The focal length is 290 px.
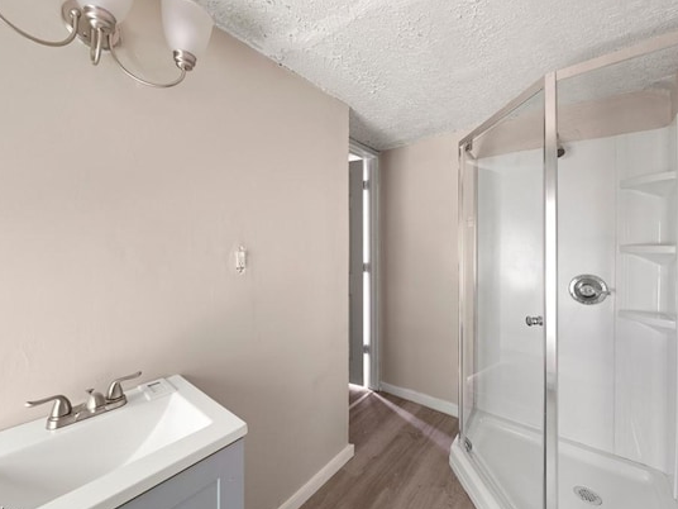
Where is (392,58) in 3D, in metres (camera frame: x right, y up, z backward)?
(0.26, 0.92, -1.35)

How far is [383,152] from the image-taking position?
8.63 feet

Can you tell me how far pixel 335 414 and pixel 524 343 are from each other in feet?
4.10

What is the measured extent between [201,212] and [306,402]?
3.57ft

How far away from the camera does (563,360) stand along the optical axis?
1661 millimetres

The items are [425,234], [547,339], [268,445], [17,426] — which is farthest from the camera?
[425,234]

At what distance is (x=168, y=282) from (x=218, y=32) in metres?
1.00

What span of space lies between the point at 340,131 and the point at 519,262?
1375 mm

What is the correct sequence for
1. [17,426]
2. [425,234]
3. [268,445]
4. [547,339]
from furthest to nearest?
[425,234]
[268,445]
[547,339]
[17,426]

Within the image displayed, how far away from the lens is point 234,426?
29.1 inches

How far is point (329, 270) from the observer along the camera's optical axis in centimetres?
166

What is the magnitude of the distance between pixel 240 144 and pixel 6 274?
81cm

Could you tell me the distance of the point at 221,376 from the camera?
1181 millimetres

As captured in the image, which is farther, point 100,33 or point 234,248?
point 234,248

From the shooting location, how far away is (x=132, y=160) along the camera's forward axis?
970mm

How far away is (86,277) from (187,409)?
484 millimetres

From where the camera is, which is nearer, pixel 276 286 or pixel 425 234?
pixel 276 286

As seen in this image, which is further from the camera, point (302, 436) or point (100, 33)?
point (302, 436)

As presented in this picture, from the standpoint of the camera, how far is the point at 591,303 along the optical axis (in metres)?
1.57

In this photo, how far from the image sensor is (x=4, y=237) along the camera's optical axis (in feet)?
2.55

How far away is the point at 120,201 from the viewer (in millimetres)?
948

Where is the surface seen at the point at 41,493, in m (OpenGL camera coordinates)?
(-0.68, -0.55, -0.71)

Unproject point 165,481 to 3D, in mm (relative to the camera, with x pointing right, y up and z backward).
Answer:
(-353, -467, -613)
